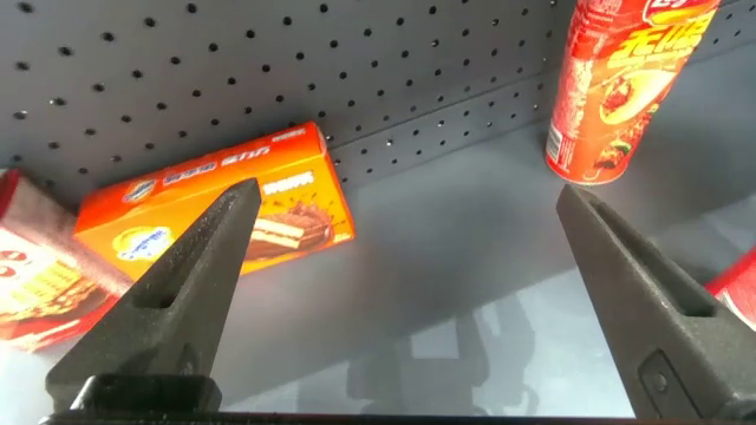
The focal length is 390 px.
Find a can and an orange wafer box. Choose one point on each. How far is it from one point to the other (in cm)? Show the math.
Can: pixel (620, 82), depth ~ 26.8 cm
Orange wafer box: pixel (281, 161), depth ~ 26.8 cm
Gap in the image plane ~ 24.3 cm
Depth gap = 26.8 - 26.8 = 0.0 cm
Total distance = sqrt(gap in the image plane**2 + depth gap**2) = sqrt(24.3**2 + 0.0**2) = 24.3 cm
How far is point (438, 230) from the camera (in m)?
0.348
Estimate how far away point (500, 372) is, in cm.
27.1
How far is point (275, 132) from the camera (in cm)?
30.4
